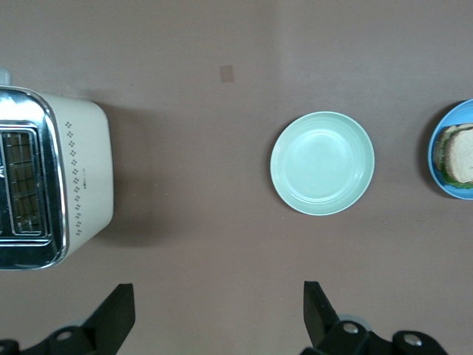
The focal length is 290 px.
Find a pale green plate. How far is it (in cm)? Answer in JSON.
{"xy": [323, 163], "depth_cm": 55.6}
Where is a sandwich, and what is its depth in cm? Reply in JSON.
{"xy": [460, 154], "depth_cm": 53.4}
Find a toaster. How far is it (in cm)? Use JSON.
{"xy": [44, 177], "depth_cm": 37.2}
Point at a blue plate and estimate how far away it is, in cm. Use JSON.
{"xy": [452, 116], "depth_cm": 54.6}
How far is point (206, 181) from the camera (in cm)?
56.5
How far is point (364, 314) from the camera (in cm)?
62.7
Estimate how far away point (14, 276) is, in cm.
58.7
